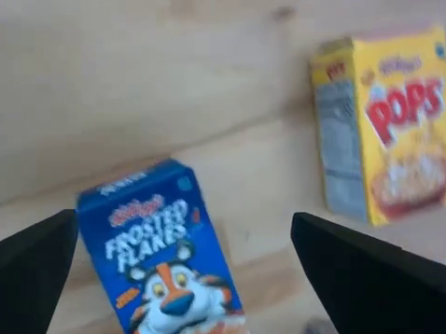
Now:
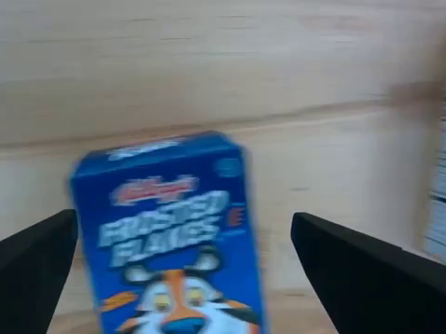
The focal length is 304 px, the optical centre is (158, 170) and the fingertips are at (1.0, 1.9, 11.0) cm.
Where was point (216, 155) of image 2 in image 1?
[175, 177]
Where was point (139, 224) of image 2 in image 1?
[131, 237]
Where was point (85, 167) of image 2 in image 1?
[83, 204]
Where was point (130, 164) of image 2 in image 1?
[117, 195]
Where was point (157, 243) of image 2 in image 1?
[147, 248]
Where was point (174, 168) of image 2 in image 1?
[148, 191]
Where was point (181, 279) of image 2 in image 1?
[168, 269]
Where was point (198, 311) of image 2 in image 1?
[185, 289]
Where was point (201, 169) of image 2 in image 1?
[166, 189]
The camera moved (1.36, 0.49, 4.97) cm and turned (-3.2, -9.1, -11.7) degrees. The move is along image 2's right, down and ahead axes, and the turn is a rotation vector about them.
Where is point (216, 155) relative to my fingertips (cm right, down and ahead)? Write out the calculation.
Match in image 1: (175, 177)
Lens distortion: small
Without the rotation = (175, 177) rotated by (3.2, 9.1, 11.7) degrees = (224, 168)
Disparity in y = 168 - 155 = 13 px
Pixels from centre = 168 - 170 = -2 px
Depth = (focal length * move down - pixels from centre * move ahead) / disparity = (304 * 0.49 - (-2) * 4.97) / 13 = (148.96 - (-9.94)) / 13 = 158.9 / 13 = 12.2 cm
Right of the camera = (x - centre x) * depth / focal length = (216 - 158) * 12.2 / 304 = 2.3 cm
Down from the camera = (y - centre y) * depth / focal length = (155 - 170) * 12.2 / 304 = -0.6 cm
From the fingertips = (right, down, depth) - fingertips = (2.3, -0.6, 12.2) - (1.0, 1.9, 11.0) = (1.3, -2.5, 1.2) cm
Would closing now pinch that exact spot? no
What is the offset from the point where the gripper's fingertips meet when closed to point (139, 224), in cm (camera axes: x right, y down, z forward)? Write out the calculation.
Match in image 1: (131, 237)
Lens distortion: small
Without the rotation = (131, 237) rotated by (3.2, 9.1, 11.7) degrees = (168, 217)
Disparity in x = 168 - 139 = 29 px
Pixels from centre = 168 - 158 = 10 px
Depth = (focal length * move right - pixels from centre * move ahead) / disparity = (304 * 1.36 - 10 * 4.97) / 29 = (413.44 - 49.7) / 29 = 363.74 / 29 = 12.5 cm
Right of the camera = (x - centre x) * depth / focal length = (139 - 158) * 12.5 / 304 = -0.8 cm
Down from the camera = (y - centre y) * depth / focal length = (224 - 170) * 12.5 / 304 = 2.2 cm
From the fingertips = (right, down, depth) - fingertips = (-0.8, 2.2, 12.5) - (1.0, 1.9, 11.0) = (-1.8, 0.3, 1.5) cm
Would closing now pinch that exact spot? maybe
